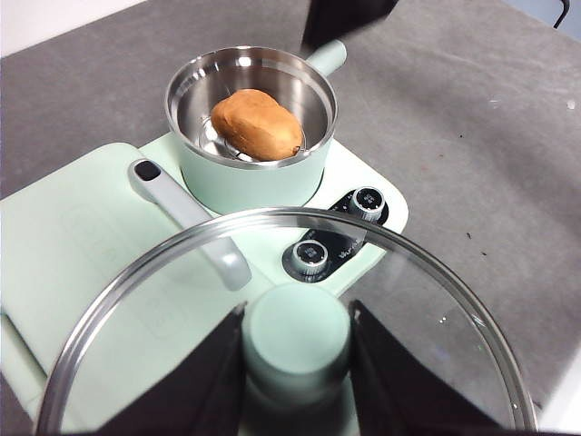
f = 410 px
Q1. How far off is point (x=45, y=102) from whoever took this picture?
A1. Its depth is about 54.2 centimetres.

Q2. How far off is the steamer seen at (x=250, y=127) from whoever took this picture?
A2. Its depth is about 37.2 centimetres.

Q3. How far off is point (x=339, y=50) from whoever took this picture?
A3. Its depth is about 47.3 centimetres.

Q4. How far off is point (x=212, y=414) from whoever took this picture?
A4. Its depth is about 8.5 centimetres.

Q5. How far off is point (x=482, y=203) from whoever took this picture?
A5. Its depth is about 51.9 centimetres.

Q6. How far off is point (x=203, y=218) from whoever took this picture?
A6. Its depth is about 32.5 centimetres.

